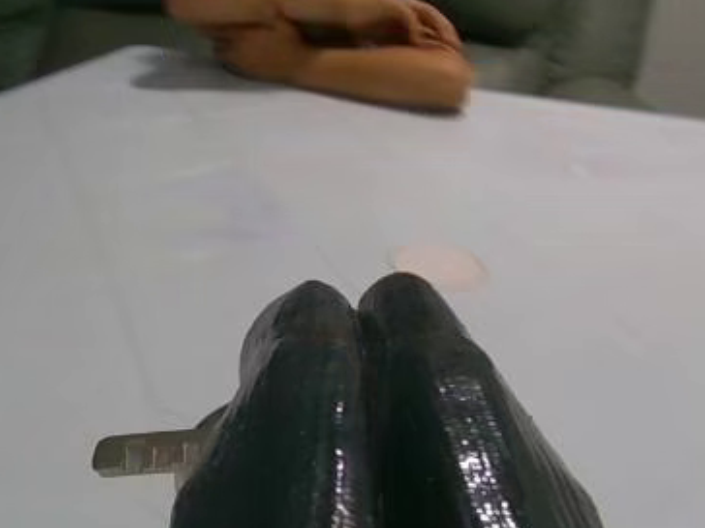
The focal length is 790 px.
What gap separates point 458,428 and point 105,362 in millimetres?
255

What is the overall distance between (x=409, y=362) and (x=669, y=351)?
309 mm

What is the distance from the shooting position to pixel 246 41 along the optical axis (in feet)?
2.57

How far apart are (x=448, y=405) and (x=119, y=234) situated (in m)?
0.36

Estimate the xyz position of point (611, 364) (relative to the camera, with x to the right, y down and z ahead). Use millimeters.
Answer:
(107, 42, 337)

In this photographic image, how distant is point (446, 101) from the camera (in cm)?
73.0

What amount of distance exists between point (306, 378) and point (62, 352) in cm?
25.8

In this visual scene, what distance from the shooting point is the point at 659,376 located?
1.092ft

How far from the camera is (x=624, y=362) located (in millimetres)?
340

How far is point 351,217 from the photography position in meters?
0.45

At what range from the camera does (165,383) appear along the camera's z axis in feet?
0.95

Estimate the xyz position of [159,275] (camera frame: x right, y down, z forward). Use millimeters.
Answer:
(-92, 5, 368)

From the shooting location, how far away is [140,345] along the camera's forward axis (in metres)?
0.31

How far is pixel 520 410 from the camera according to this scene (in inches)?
2.82

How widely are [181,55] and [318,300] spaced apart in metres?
0.82

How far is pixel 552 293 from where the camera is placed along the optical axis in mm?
395

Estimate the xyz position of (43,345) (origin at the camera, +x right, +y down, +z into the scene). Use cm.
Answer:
(-12.4, 3.2, 30.5)
